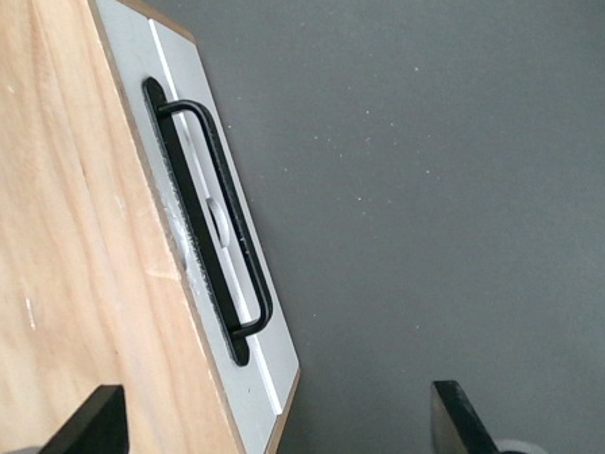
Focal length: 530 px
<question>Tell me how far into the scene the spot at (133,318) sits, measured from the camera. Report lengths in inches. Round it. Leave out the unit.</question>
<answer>13</answer>
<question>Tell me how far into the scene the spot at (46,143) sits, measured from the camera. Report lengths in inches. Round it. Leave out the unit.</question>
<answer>12</answer>
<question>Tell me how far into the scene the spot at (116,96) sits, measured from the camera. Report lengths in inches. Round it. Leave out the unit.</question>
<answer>12</answer>
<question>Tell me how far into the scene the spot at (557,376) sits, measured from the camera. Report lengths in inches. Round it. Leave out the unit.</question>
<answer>20</answer>
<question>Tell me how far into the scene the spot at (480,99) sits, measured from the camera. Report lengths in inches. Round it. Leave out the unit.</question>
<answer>19</answer>
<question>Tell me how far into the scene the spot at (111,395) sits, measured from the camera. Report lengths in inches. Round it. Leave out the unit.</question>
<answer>6</answer>
